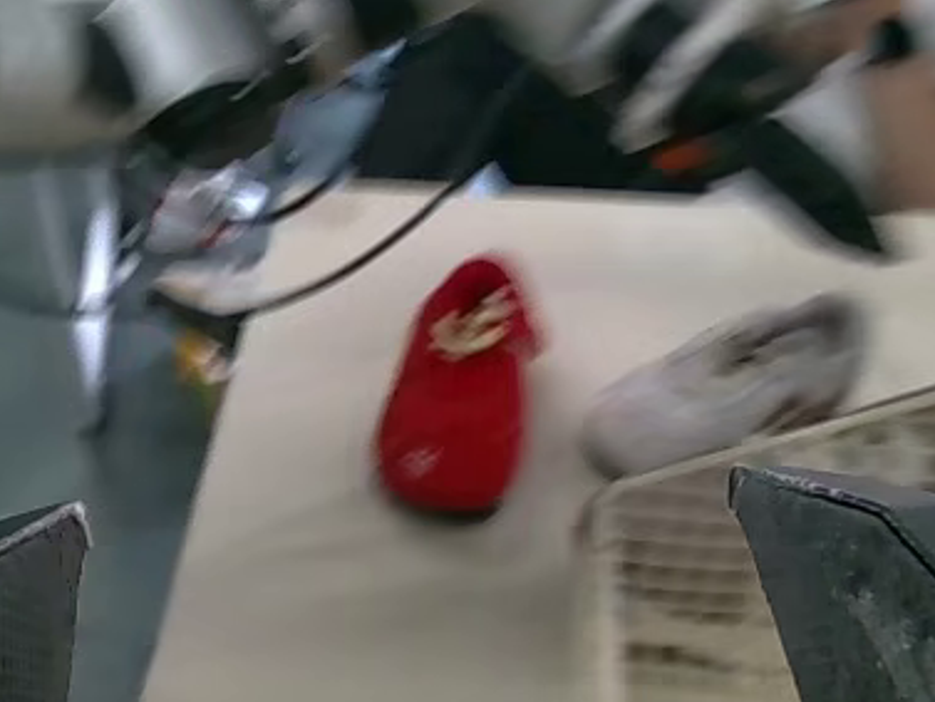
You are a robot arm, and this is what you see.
(1) Suppose the image were accidentally flipped horizontally. Would the white shoe at column 772, row 373 then show up to the left or right of the red shoe at column 452, row 430?
Solution: left
(2) If the robot turned its wrist camera as little as possible so that the white shoe at column 772, row 373 ended up dead centre, would it turn right or left?
Solution: right
